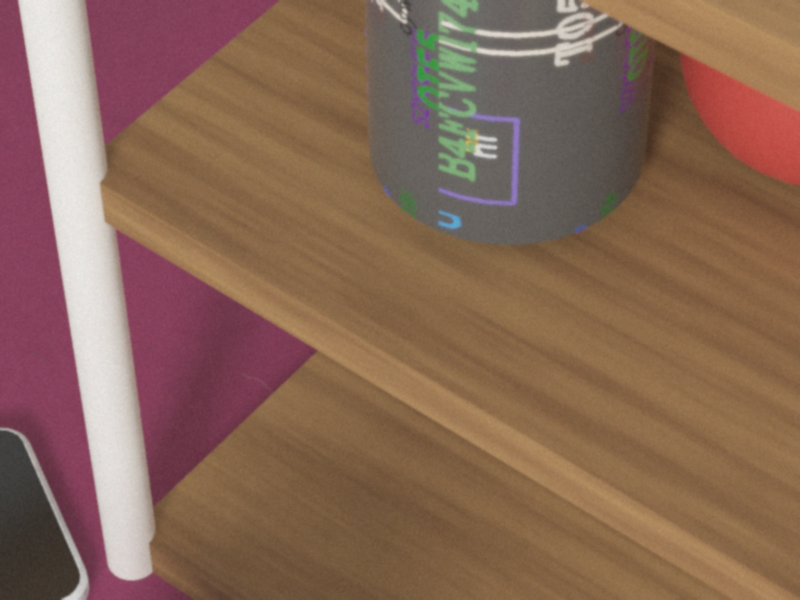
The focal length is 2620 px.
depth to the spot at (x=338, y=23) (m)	0.74
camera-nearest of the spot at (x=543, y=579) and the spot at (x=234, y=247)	spot at (x=234, y=247)
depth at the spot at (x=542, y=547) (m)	0.82
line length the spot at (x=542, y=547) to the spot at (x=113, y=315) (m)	0.17
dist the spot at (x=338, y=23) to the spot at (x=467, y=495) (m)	0.17
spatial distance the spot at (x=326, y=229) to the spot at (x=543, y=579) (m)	0.17
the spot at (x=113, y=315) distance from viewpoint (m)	0.74
